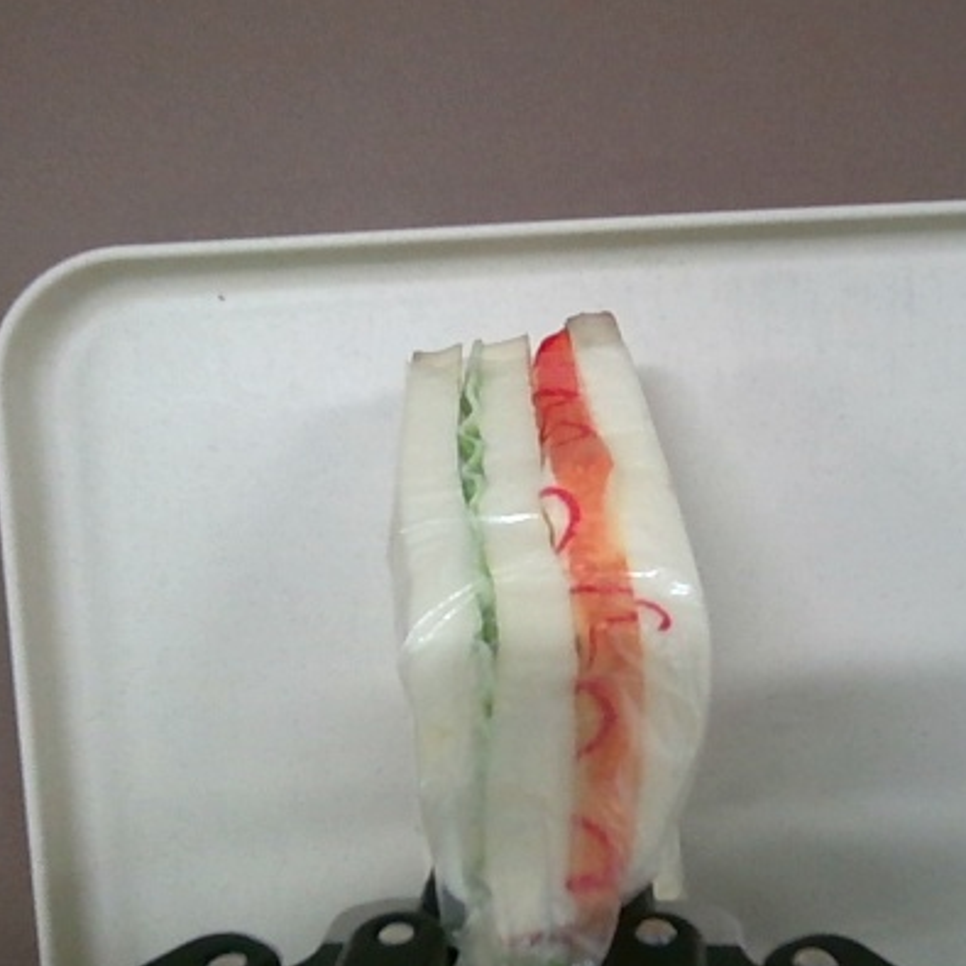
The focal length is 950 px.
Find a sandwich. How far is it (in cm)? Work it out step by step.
Position in the image: (546, 644)
Opposite edges: (416, 742), (707, 704)
Size in the image = √((707 − 416)² + (742 − 704)²) = 293 px
True size ≈ 4.1 cm
Depth = focal length × true size / size in the image = 950 × 4.1 / 293 = 13.3 cm
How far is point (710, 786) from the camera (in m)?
0.251
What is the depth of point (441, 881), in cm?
12.4
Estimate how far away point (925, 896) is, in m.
0.255
